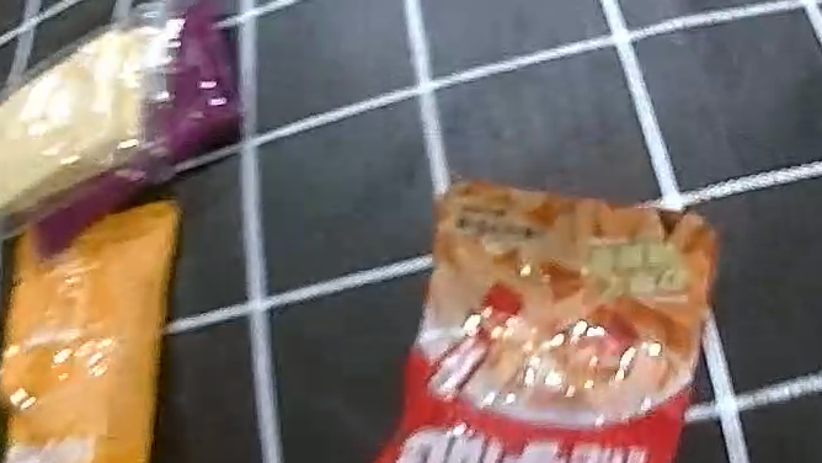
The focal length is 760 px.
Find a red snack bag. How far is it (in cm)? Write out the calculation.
Location: (544, 406)
Opposite edges: (407, 369), (681, 438)
Size in pixels = √((681 - 407)² + (438 - 369)²) = 283 px
Physical size ≈ 6.0 cm
Distance from the camera = focal length × physical size / size in pixels = 760 × 6.0 / 283 = 16.1 cm
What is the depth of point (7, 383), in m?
0.187
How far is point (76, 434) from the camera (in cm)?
17.7
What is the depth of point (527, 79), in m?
0.180
